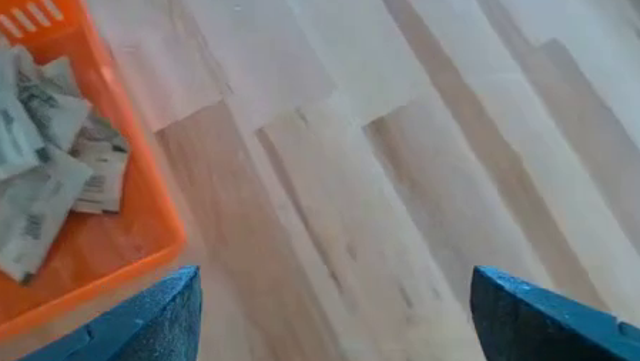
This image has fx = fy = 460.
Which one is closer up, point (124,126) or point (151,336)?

point (151,336)

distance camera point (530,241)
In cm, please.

22.4

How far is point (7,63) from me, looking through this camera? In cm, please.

20.6

